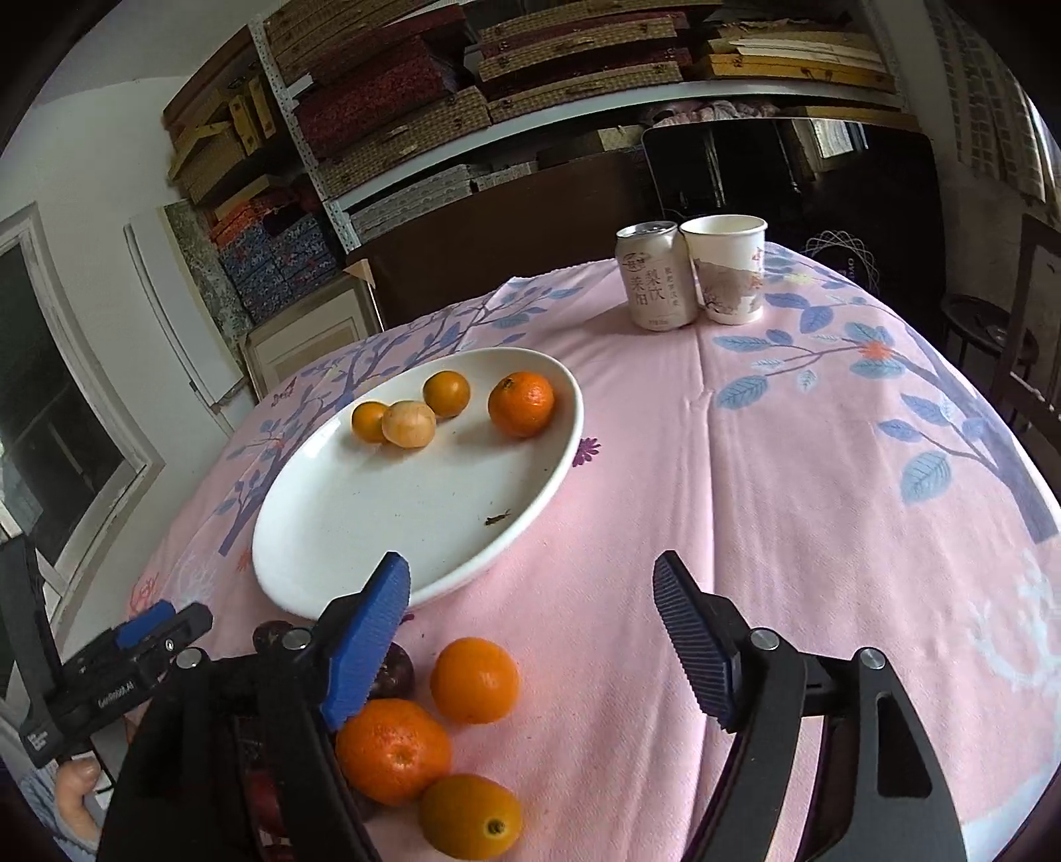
Query: How much is the width of the tangerine?
Result: ~4.5cm
Query: What distance is there between the paper cup at (x=727, y=266) and the drink can at (x=655, y=276)?
Result: ~6.1cm
Query: The white plate at (x=312, y=531) is how far from the pink tablecloth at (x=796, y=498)?
Result: ~31.5cm
Query: Estimate depth: the paper cup.
Result: ~26.8cm
Query: Is the pink tablecloth or is the white plate the farther one from the camera?
Result: the white plate
Query: Could you figure out which of the tangerine and the pale yellow-tan round fruit is farther away?
Result: the pale yellow-tan round fruit
